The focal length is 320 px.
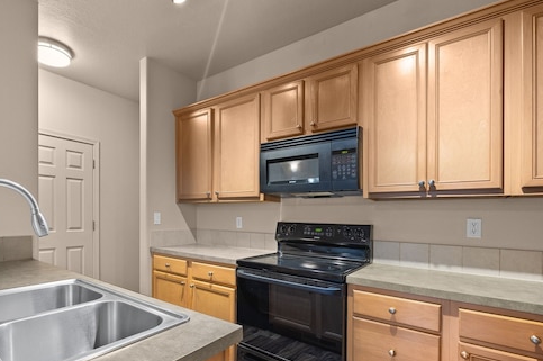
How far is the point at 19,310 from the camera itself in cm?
121

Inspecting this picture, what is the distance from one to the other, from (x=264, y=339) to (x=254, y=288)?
0.33 meters

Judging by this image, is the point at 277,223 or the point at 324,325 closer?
the point at 324,325

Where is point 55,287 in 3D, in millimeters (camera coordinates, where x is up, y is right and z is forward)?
(-486, -982, 1317)

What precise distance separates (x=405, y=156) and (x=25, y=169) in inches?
95.6

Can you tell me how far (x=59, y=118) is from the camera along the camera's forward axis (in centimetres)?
332

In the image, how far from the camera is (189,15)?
242 centimetres

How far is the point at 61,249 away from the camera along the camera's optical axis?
326 centimetres

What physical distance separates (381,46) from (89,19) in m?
2.14

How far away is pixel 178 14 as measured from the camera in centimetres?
239

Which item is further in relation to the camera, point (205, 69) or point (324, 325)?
point (205, 69)

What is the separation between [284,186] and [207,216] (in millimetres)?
1256

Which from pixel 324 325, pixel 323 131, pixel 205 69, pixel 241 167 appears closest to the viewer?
pixel 324 325

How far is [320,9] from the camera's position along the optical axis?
243 centimetres

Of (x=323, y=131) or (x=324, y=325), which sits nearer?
(x=324, y=325)

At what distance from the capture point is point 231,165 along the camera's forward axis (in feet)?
9.18

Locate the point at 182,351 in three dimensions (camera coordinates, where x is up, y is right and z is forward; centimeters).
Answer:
(-41, -21, 72)

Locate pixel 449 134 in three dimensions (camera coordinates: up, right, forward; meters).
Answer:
(0.25, 0.96, 1.86)

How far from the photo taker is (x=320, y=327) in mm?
1856

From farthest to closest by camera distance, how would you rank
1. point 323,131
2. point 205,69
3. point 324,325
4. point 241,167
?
point 205,69
point 241,167
point 323,131
point 324,325

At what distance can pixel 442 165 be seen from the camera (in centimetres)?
187

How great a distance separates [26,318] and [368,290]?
1563 millimetres

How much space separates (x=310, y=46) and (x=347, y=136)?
108 centimetres
